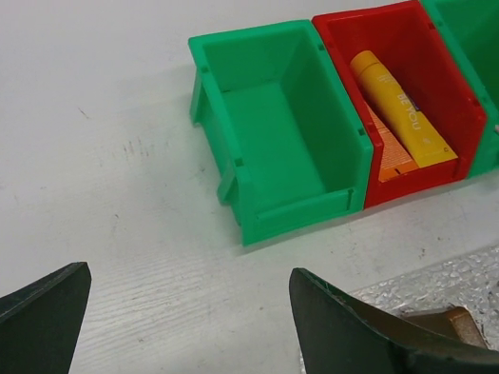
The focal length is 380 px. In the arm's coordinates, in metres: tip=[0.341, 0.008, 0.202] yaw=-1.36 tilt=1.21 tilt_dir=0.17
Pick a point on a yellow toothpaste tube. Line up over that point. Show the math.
Yellow toothpaste tube: pixel (412, 127)
Where the gripper would land: (173, 319)
Error right in the picture ≈ 0.225 m
Error up in the picture ≈ 0.184 m
Picture right, in the arm's axes = (cos(yaw), sin(yaw)) = (cos(-1.36), sin(-1.36)) = (0.209, -0.978)
Picture up, in the arm's axes = (-sin(yaw), cos(yaw)) = (0.978, 0.209)
Move = error right · picture right + error up · picture up = 0.225 · (0.209, -0.978) + 0.184 · (0.978, 0.209) = (0.227, -0.182) m
Target = tip + move = (0.341, 0.008) + (0.227, -0.182) = (0.568, -0.174) m
Distance to move = √(0.227² + (-0.182)²) = 0.291 m
Lined up already (within 0.02 m)? 0.291 ≥ 0.02, so no
